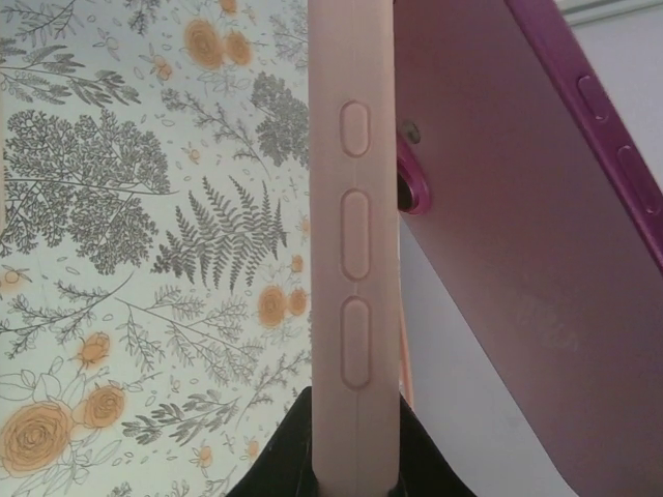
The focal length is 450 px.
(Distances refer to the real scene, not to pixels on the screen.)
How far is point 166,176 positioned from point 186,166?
2.3cm

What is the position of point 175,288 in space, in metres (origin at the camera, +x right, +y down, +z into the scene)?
(-0.119, 0.030, 0.345)

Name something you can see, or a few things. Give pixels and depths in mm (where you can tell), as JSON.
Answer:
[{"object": "pink phone case", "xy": [355, 259], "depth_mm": 60}, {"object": "purple phone", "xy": [566, 259]}]

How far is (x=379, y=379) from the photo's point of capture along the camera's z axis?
61 mm

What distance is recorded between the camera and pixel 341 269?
6.0 centimetres

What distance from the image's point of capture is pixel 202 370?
0.365 meters

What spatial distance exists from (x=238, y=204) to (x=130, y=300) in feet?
0.425

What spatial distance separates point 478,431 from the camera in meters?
0.678

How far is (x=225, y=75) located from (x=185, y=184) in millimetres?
110

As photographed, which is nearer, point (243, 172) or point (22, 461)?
point (22, 461)

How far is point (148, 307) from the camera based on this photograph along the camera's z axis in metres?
0.325

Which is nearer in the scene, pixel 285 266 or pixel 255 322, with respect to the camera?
pixel 255 322

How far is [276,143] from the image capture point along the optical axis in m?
0.447

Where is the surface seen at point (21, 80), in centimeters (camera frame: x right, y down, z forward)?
(-17.8, -9.7, 25.9)

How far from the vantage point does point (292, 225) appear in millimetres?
466

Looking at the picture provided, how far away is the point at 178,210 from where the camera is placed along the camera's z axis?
0.348 meters

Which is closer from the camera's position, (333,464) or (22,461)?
(333,464)

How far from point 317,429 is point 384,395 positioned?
0.010m
